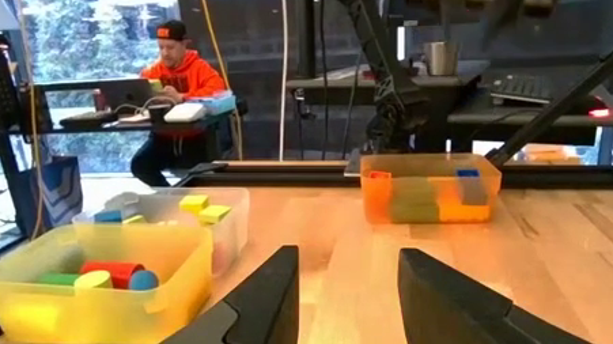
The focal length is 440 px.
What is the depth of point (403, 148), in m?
0.738
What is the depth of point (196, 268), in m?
0.418
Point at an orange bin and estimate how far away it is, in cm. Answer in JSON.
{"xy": [438, 188], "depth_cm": 58.6}
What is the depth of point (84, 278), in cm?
38.4
